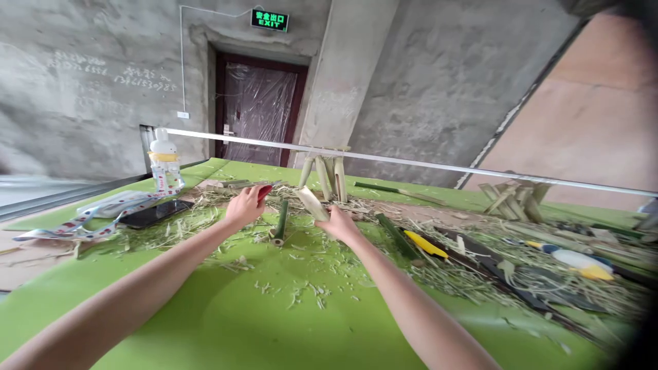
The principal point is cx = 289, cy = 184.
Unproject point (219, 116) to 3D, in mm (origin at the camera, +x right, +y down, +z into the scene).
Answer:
(-820, -1056, 1916)

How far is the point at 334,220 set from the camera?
13.91 inches

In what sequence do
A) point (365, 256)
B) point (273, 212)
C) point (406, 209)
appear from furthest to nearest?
point (406, 209)
point (273, 212)
point (365, 256)

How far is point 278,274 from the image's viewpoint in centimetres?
28.5

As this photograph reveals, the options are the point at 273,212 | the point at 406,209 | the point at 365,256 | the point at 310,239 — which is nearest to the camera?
the point at 365,256

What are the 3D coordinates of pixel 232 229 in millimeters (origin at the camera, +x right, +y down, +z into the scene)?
(-109, 115, 316)

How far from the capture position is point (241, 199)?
1.156 feet

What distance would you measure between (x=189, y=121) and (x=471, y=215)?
8.154 ft

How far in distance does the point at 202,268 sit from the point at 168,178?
44.7 centimetres

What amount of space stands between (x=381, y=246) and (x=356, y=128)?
6.523 feet

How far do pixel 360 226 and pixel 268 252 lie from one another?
1.040 feet

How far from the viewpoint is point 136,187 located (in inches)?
24.67

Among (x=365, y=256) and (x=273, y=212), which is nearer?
(x=365, y=256)

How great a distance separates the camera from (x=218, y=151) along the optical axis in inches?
86.43

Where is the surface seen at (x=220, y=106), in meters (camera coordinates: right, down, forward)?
(-0.783, -1.179, 1.861)

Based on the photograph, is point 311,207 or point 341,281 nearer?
point 341,281

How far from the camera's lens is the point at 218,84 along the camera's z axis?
5.722ft

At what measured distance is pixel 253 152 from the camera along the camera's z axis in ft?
7.10

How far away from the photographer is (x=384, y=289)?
0.824ft

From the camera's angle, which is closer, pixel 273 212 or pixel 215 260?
pixel 215 260

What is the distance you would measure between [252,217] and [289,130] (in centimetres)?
188.6

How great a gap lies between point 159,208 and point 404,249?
79.1 cm

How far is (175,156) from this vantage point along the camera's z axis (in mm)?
543
